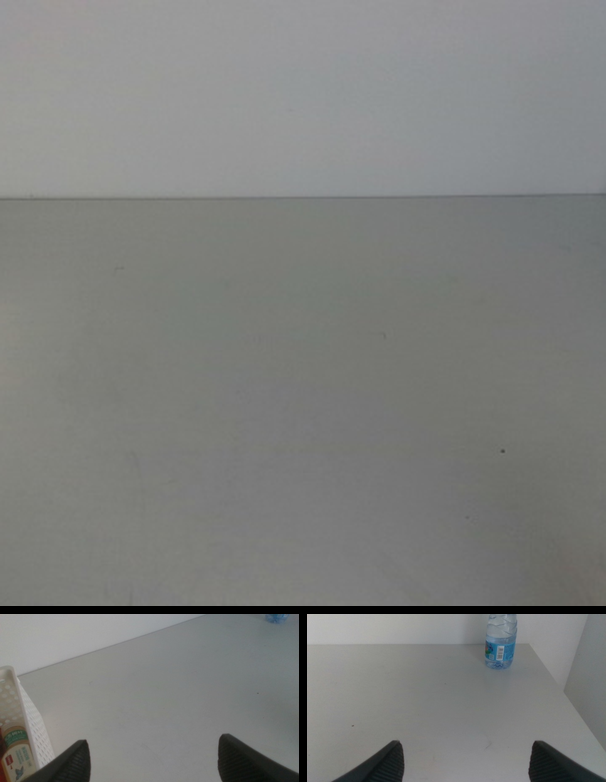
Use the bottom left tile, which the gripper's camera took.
Is the yellow tea bottle at (15, 753) less than 700 millimeters from the gripper's fingertips? (Y/N) Y
